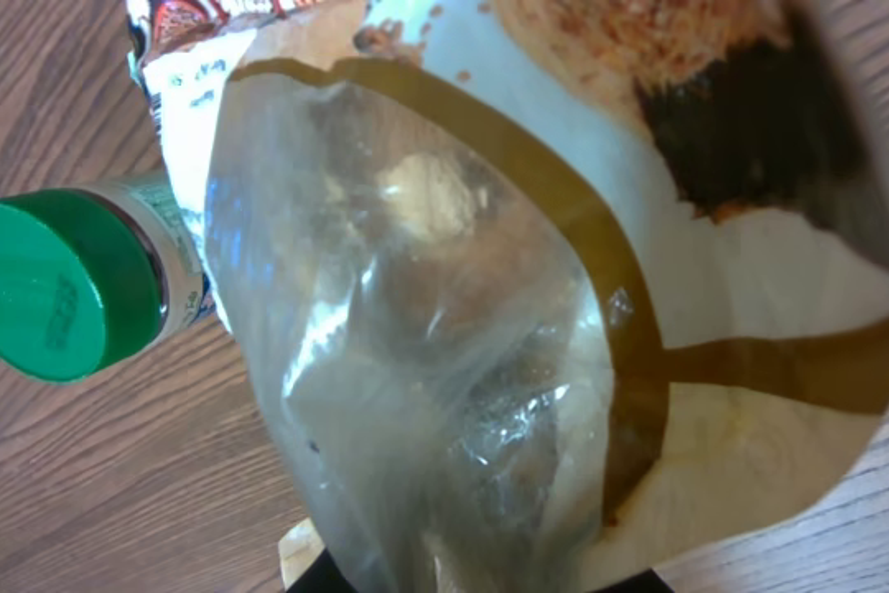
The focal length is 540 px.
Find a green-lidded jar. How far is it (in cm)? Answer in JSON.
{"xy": [93, 282], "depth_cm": 17.1}
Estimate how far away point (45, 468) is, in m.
0.35
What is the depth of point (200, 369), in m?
0.29
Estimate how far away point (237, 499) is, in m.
0.32
